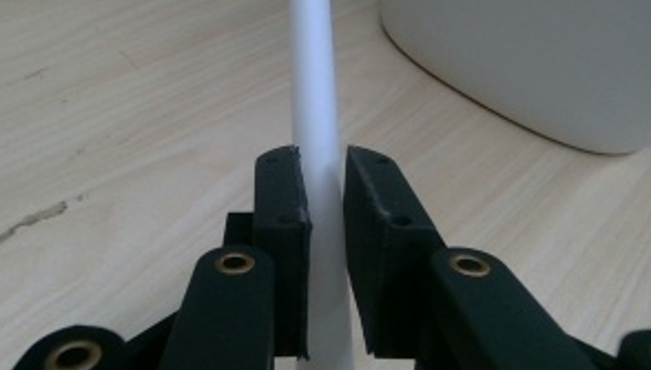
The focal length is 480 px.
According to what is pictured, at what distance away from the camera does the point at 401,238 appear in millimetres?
78

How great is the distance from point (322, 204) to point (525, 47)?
0.178 m

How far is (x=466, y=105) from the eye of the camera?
271 mm

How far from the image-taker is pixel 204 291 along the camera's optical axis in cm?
6.6

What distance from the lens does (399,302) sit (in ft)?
0.266

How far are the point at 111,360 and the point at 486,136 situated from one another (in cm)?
23.6

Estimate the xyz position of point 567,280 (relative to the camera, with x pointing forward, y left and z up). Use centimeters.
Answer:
(21.7, -10.2, -4.0)

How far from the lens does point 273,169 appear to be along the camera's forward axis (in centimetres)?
9.6

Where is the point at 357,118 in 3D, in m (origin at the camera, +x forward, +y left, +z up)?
(0.250, -0.016, 0.035)

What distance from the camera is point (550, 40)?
0.757 feet

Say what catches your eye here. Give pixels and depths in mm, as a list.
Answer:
- long white straw [313, 56]: 130 mm

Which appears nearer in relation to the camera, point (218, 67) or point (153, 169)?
point (153, 169)

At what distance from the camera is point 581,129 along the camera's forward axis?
9.97 inches

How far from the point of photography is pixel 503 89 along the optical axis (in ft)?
0.843

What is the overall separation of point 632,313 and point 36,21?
32.3cm

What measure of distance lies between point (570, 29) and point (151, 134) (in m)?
0.197

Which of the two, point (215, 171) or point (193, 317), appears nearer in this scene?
point (193, 317)

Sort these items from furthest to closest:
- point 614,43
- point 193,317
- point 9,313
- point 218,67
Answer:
point 218,67 → point 614,43 → point 9,313 → point 193,317
